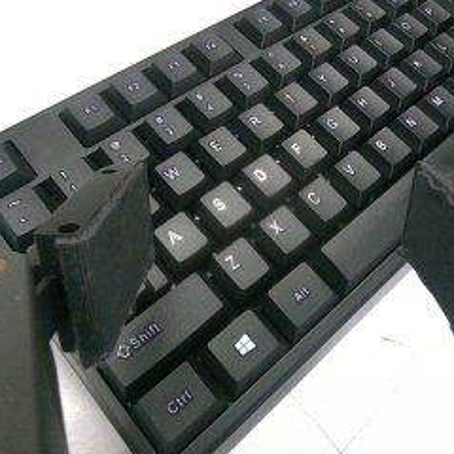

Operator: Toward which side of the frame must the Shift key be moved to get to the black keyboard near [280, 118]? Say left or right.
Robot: right
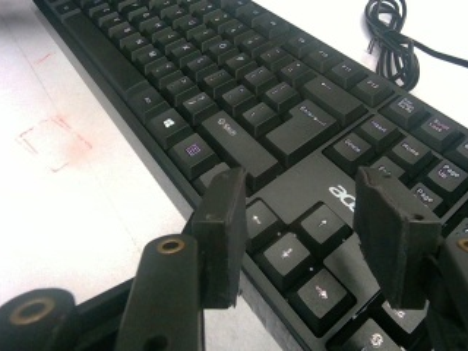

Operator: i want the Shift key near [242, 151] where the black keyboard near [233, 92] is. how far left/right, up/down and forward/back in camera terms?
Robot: left 7 millimeters / up 33 millimeters / forward 22 millimeters
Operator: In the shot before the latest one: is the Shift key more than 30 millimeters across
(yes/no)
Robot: no
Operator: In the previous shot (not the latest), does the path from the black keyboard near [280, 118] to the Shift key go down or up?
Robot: down
